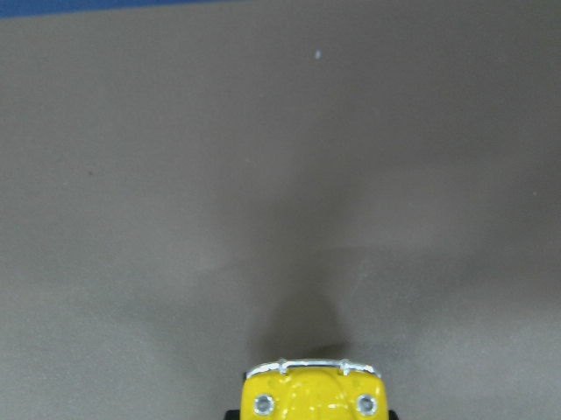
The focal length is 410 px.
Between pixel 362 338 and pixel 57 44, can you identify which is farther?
pixel 362 338

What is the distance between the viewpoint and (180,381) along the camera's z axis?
0.16 m

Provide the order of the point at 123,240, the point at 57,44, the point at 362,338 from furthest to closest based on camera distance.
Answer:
the point at 362,338 > the point at 123,240 > the point at 57,44

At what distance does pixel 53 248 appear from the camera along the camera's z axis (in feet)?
0.45

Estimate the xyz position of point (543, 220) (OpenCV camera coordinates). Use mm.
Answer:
(96, 3, 149)

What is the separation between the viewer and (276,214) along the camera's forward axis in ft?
0.46

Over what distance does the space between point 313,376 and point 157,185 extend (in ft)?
0.26

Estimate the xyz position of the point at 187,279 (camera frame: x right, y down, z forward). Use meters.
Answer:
(-0.033, 0.024, 0.146)

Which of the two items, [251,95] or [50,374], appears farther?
[50,374]

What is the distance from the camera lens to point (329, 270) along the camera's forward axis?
0.15 m

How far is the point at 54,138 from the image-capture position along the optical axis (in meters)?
0.13

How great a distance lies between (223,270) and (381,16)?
9.8cm

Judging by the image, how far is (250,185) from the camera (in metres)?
0.14

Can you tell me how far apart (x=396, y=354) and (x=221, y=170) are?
10.4 centimetres

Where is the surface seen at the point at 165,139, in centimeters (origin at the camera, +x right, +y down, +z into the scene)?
(-3.6, -2.3, 12.9)

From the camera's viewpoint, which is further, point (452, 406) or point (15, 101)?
point (452, 406)

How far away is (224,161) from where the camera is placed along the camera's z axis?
132mm

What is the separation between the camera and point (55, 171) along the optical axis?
129 millimetres

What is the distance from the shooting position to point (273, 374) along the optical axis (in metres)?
0.13

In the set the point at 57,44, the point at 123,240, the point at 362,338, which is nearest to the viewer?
the point at 57,44

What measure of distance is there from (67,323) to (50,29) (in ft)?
0.32

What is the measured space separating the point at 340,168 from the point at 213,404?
4.31 inches
